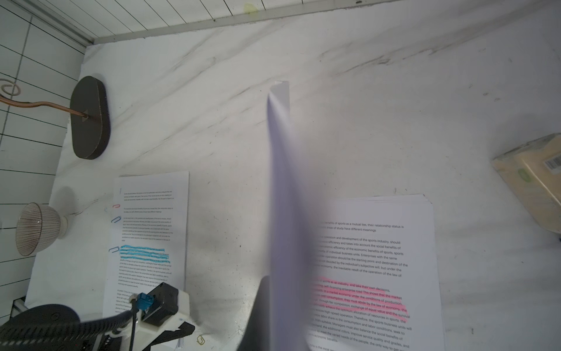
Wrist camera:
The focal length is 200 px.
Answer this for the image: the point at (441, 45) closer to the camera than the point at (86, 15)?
Yes.
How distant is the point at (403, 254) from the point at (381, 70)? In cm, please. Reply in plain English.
Roughly 24.4 cm in a straight line.
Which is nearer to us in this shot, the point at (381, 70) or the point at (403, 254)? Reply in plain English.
The point at (403, 254) is nearer.
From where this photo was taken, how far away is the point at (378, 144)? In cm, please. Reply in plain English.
It's 28.1 cm away.
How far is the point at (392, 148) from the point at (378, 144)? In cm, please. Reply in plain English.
About 1.8 cm.
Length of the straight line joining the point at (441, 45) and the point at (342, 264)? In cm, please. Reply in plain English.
Roughly 31.6 cm.
